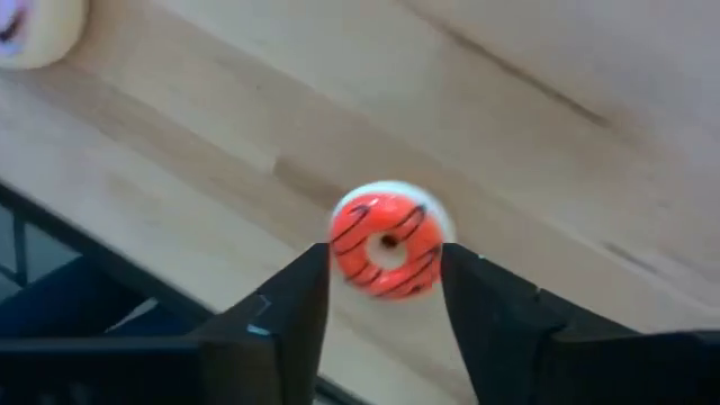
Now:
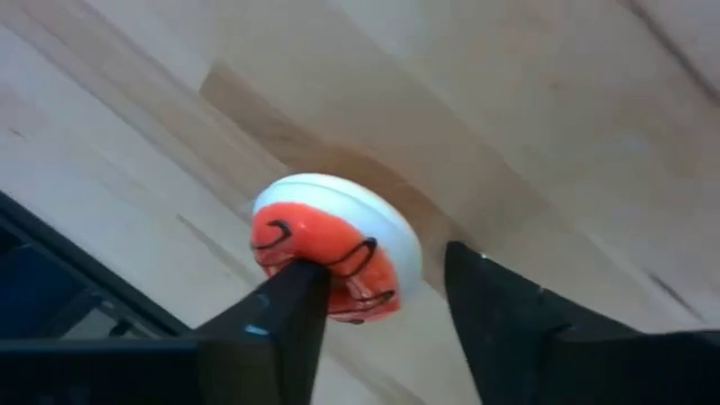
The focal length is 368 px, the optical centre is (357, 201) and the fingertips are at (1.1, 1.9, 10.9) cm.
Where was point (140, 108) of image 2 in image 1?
[232, 191]
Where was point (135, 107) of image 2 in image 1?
[229, 191]
